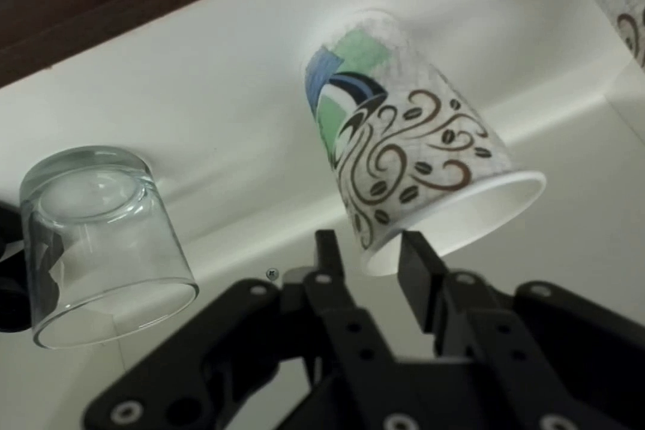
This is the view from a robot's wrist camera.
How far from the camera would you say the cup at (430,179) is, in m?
Around 0.170 m
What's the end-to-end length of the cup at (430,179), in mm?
Around 125 mm
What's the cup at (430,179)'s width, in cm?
Around 7.0 cm
